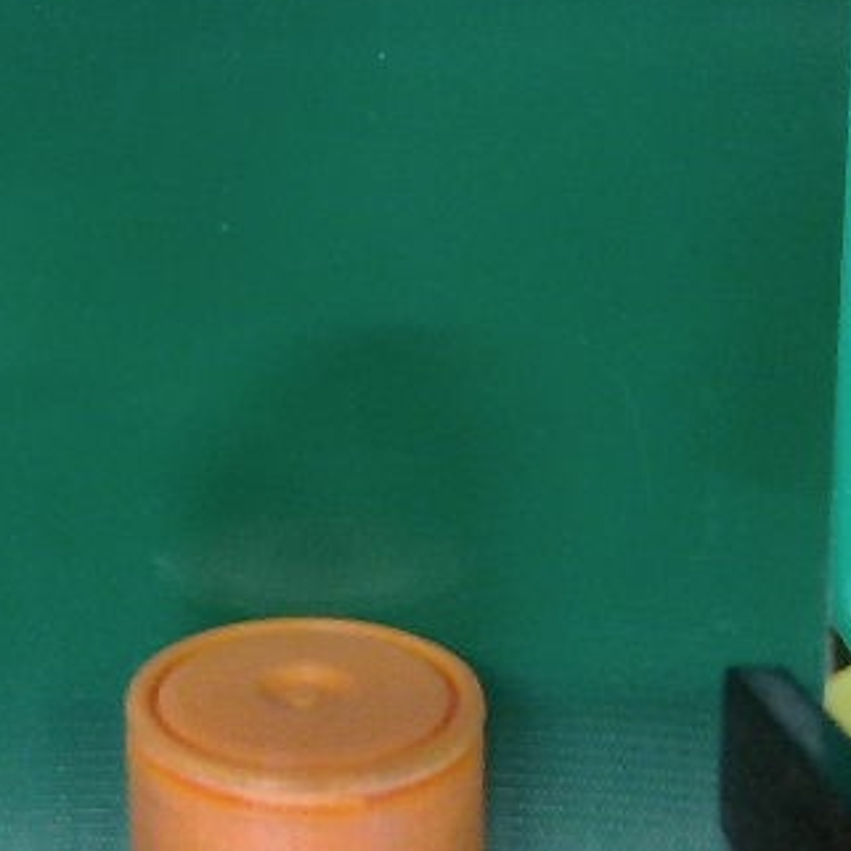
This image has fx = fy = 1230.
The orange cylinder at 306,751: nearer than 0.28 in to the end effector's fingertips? no
